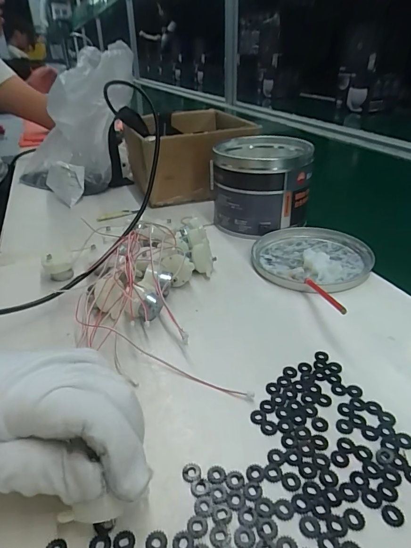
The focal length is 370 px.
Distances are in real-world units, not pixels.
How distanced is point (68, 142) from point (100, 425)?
587 millimetres

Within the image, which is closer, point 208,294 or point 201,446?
point 201,446

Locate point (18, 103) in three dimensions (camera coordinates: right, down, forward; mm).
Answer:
(-490, -447, 969)

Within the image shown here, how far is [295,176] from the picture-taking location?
43.7 centimetres

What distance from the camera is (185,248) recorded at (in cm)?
42.1

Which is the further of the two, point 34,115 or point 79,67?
point 34,115

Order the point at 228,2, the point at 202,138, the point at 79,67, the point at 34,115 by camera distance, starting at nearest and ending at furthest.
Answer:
1. the point at 202,138
2. the point at 79,67
3. the point at 34,115
4. the point at 228,2

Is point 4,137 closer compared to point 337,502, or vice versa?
point 337,502

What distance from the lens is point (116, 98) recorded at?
605 mm

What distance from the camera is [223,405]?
0.26 metres

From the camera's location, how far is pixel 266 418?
24.5cm

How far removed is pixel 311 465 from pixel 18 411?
16.4cm

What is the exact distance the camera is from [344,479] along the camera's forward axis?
0.21m

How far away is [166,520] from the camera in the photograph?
0.19 m

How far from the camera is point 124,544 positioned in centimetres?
18.5

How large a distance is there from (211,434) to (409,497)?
0.11 meters

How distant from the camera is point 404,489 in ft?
0.67

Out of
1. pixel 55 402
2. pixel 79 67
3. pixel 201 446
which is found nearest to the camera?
pixel 55 402

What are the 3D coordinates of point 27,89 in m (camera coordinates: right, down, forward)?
(-0.441, -0.457, 0.916)

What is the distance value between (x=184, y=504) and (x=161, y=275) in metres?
0.21

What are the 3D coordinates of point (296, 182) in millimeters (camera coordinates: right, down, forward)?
(110, -111, 446)

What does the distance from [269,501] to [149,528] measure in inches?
2.56

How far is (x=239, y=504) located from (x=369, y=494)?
0.07 meters
